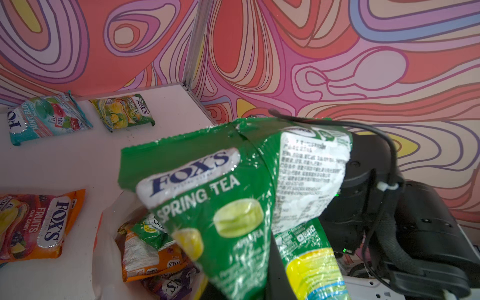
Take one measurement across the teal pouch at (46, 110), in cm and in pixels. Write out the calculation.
Physical size ≈ 10.3 cm
Opposite edges: (43, 97), (52, 135)
Size in the image = √((52 − 43)² + (135 − 97)²) = 39 px
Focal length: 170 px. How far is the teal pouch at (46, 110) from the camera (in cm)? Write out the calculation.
Depth = focal length × physical size ÷ size in the image = 170 × 10.3 ÷ 39 = 44.9 cm
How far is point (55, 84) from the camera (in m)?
0.503
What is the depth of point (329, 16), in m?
0.410
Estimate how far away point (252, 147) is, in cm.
7.4
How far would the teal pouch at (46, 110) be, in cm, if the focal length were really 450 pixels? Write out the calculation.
Depth = focal length × physical size ÷ size in the image = 450 × 10.3 ÷ 39 = 118.8 cm
